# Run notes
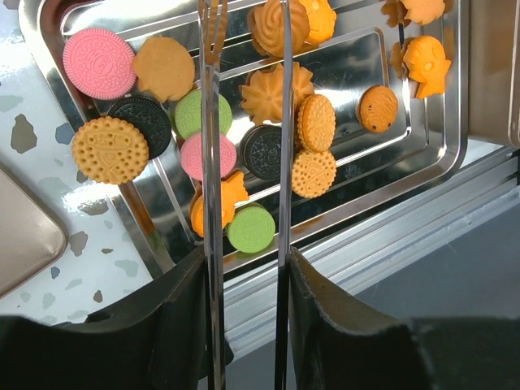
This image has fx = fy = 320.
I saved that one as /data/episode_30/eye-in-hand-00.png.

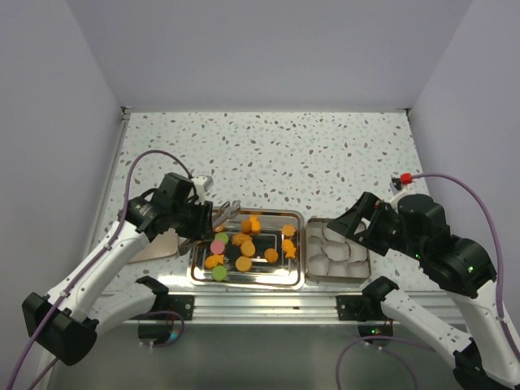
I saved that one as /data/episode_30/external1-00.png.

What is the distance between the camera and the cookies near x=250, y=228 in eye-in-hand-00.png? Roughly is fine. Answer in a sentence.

The depth is 0.29 meters.

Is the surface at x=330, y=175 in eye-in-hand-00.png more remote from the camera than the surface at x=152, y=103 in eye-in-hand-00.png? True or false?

True

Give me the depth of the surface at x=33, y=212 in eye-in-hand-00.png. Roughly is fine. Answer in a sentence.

It's roughly 0.23 meters from the lens.

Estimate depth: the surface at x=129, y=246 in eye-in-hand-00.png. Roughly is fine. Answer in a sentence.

The surface at x=129, y=246 in eye-in-hand-00.png sits about 0.27 meters away.

